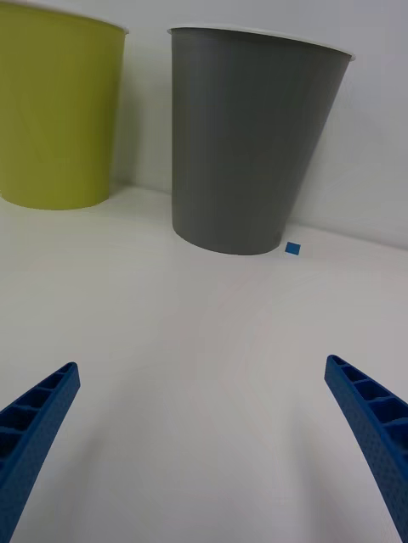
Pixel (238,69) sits 305 millimetres from the camera.
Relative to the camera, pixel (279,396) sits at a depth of 233 millimetres.
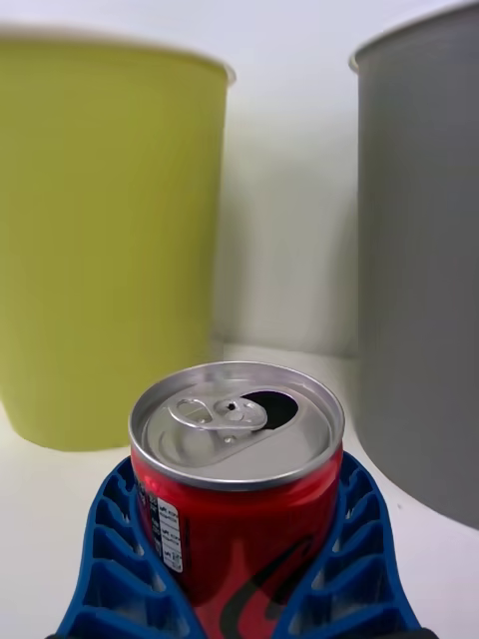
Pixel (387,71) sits 164 millimetres from the camera.
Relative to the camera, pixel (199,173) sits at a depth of 223 millimetres.
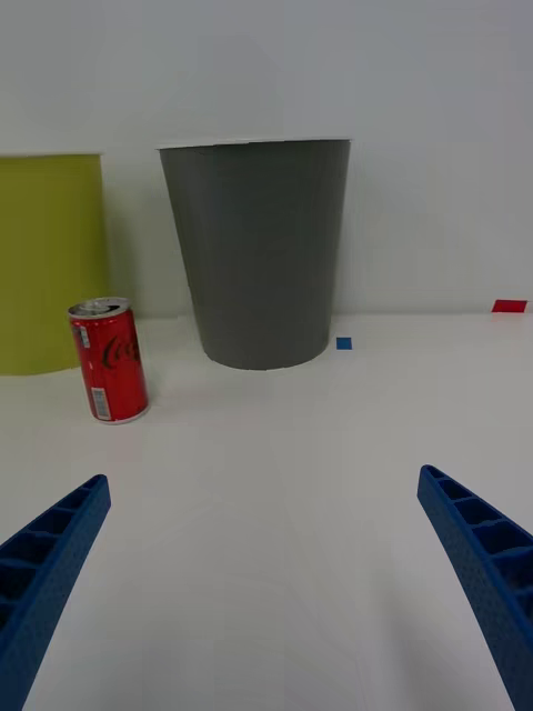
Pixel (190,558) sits 258 millimetres from the camera.
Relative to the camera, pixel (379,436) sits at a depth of 361 millimetres.
